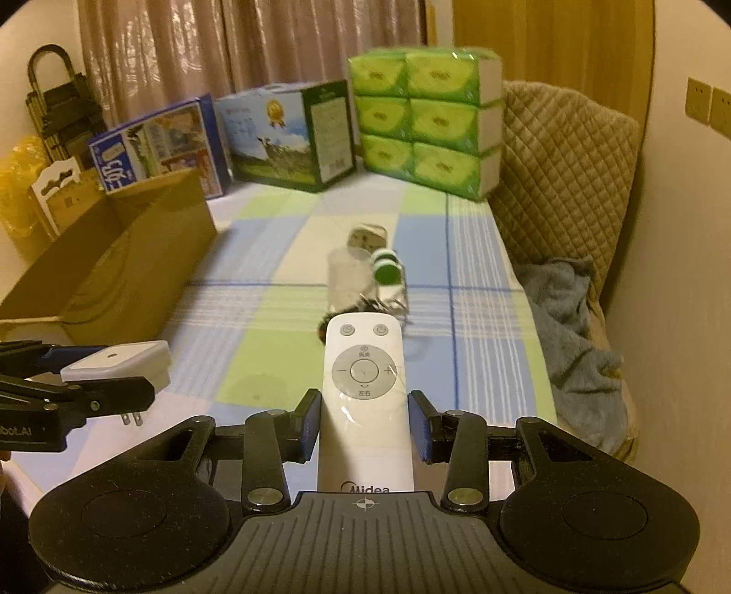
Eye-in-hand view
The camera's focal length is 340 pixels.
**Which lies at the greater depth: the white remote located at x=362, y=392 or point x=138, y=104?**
point x=138, y=104

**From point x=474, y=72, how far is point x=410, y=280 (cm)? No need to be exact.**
33

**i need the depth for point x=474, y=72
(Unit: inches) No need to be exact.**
15

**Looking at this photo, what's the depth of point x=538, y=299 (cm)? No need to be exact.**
69

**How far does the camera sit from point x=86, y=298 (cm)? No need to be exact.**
25

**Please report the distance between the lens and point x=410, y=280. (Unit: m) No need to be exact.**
0.41

